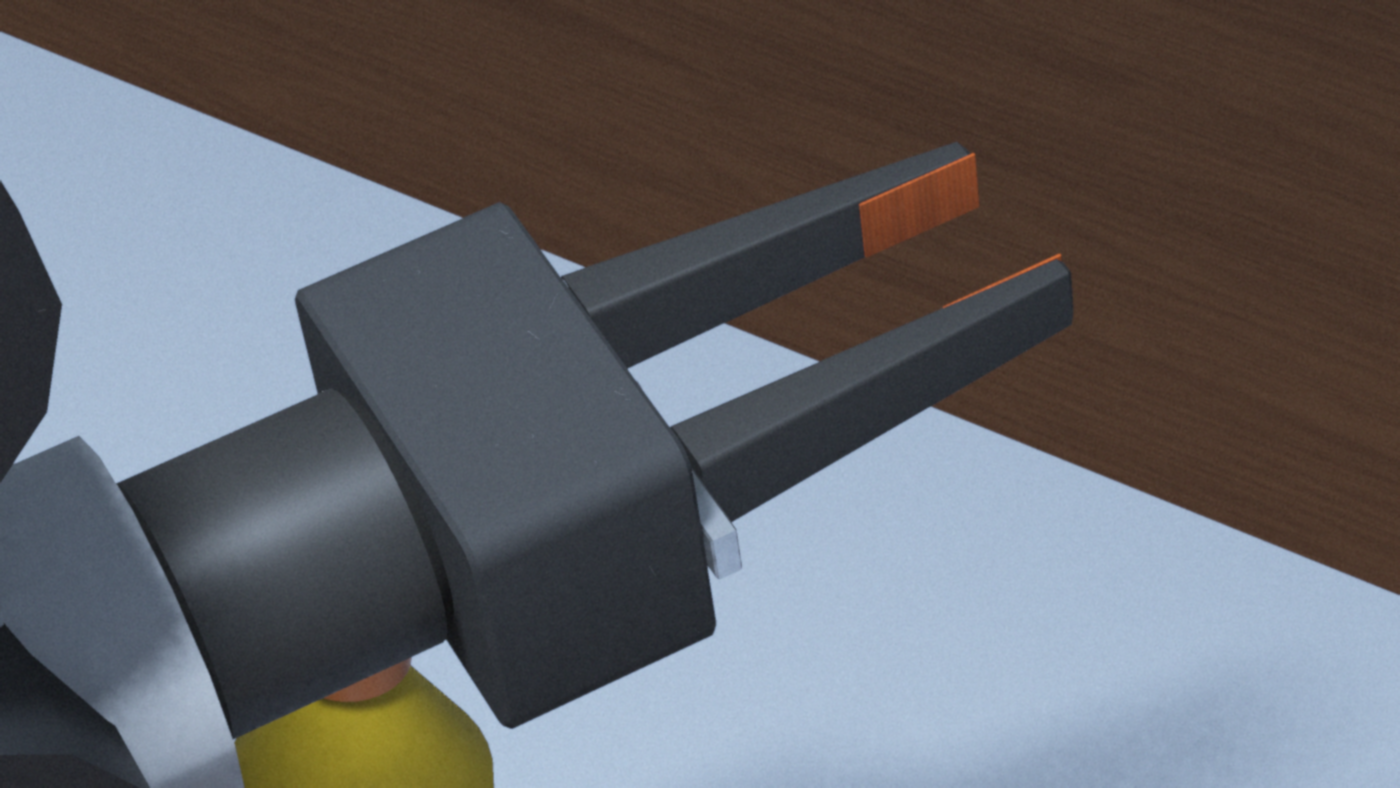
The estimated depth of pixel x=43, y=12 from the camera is 256 centimeters.
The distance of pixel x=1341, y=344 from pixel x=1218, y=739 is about 109 centimeters.
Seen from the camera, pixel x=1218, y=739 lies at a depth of 129 centimeters.
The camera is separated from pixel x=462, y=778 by 109 centimeters.
